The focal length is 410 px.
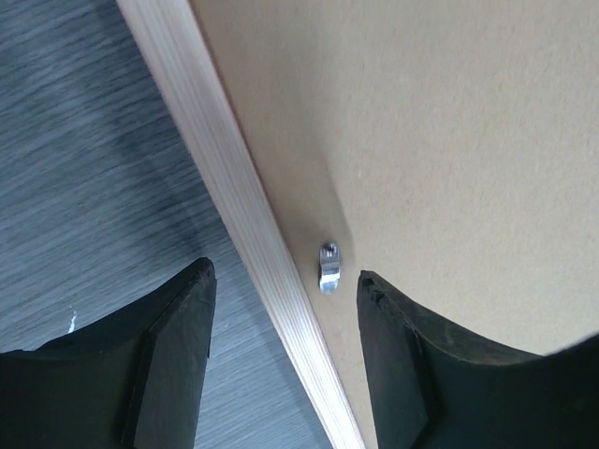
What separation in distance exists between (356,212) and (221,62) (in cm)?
7.7

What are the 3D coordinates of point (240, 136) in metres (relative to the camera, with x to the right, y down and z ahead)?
(-0.020, -0.029, 0.133)

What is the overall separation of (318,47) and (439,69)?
46 mm

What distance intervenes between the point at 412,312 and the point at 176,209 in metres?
0.09

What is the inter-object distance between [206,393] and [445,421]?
152mm

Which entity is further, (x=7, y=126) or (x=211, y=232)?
(x=211, y=232)

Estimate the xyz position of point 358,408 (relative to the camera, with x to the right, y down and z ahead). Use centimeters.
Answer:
(3.4, 10.5, 23.0)

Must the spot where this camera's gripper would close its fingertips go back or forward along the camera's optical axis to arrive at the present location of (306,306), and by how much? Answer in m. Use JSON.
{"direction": "forward", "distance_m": 0.028}

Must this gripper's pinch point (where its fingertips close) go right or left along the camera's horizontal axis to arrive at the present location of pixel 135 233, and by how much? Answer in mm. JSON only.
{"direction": "left", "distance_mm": 53}

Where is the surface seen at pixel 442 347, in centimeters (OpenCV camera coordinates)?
(2.7, 2.3, 7.5)

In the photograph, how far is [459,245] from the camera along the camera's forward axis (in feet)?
0.62

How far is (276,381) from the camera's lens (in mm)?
200

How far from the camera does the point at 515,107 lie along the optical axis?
0.524ft

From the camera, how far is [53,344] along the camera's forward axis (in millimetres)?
75

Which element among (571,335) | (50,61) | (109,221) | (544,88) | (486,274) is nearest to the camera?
(50,61)

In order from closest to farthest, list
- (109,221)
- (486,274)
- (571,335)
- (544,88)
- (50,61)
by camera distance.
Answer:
1. (50,61)
2. (109,221)
3. (544,88)
4. (486,274)
5. (571,335)

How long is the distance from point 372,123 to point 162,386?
11.0 centimetres

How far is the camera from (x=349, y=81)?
13.7cm

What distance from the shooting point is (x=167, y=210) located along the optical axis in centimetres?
14.0

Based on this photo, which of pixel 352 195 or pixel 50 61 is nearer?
pixel 50 61

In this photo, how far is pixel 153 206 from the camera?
0.14m

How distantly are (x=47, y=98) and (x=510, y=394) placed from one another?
130 mm

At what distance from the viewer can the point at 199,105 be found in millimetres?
124

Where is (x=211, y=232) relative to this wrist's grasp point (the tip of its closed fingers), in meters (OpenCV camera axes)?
(-0.028, -0.016, 0.000)

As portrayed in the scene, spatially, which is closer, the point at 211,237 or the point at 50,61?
the point at 50,61

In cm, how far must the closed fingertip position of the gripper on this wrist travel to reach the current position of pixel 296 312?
3.4

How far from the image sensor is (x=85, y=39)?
0.11 m
